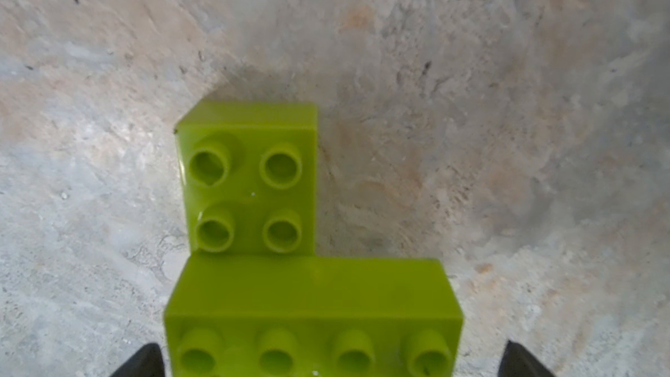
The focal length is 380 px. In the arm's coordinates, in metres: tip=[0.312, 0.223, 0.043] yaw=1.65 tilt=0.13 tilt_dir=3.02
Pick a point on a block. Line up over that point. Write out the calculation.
Block: at (247, 146)
Where the gripper would land: (330, 357)
Error right in the image: about -0.019 m
Error up in the image: about 0.051 m
Image right, in the arm's axes = (cos(yaw), sin(yaw)) = (cos(1.65), sin(1.65)) = (-0.079, 0.997)
Image up, in the arm's axes = (-sin(yaw), cos(yaw)) = (-0.997, -0.079)
Move = error right * image right + error up * image up = -0.019 * (-0.079, 0.997) + 0.051 * (-0.997, -0.079) = (-0.049, -0.023) m
Goal = tip + move = (0.312, 0.223) + (-0.049, -0.023) = (0.263, 0.200) m
Distance to move = sqrt((-0.049)^2 + (-0.023)^2) = 0.054 m
Lined up to begin with (within 0.02 m)? 0.054 >= 0.02, so no
